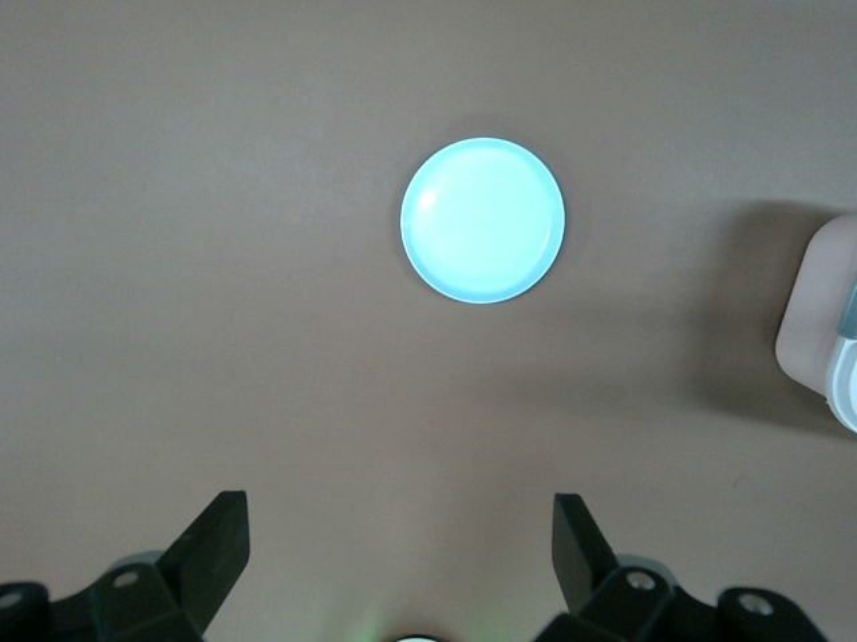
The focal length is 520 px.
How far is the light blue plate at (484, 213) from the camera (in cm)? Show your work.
Physical size ≈ 18.5 cm
Edges: (482, 138), (482, 302)
Size in pixels = 302 - 138 = 164 px
Distance = focal length · physical size / size in pixels = 520 · 18.5 / 164 = 58.7 cm
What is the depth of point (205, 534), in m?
0.12
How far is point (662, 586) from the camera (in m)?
0.10
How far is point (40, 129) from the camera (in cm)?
61.9
